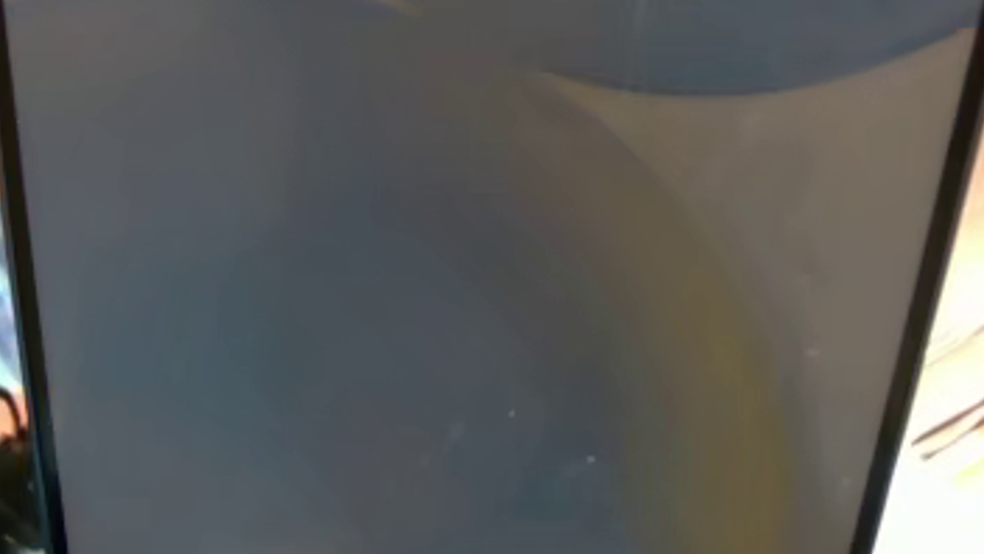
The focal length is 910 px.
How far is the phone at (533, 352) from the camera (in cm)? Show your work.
Real size ≈ 7.5 cm
Opposite edges: (26, 352), (918, 352)
Size in the image = 918 - 26 = 892 px
Depth = focal length · real size / size in the image = 910 · 7.5 / 892 = 7.7 cm
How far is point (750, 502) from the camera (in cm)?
8.0
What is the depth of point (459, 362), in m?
0.077
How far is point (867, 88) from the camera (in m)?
0.069
